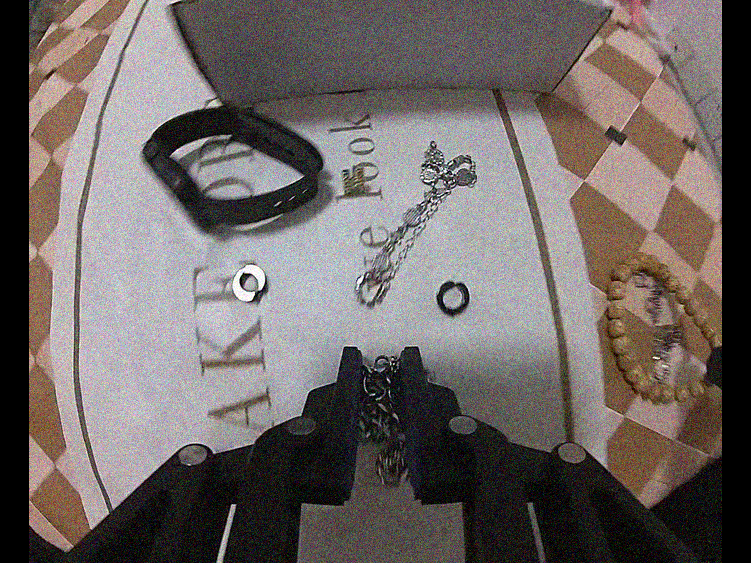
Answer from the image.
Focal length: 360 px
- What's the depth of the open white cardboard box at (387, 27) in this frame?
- 11.6 cm
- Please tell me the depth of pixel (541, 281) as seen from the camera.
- 14.6 cm
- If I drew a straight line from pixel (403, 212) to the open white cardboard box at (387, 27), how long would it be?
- 7.9 cm
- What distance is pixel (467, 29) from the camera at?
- 11.9 cm
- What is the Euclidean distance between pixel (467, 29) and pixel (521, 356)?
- 14.1 cm
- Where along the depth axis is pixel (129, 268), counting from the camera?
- 13.6 cm
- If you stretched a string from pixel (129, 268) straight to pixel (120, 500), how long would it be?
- 11.6 cm
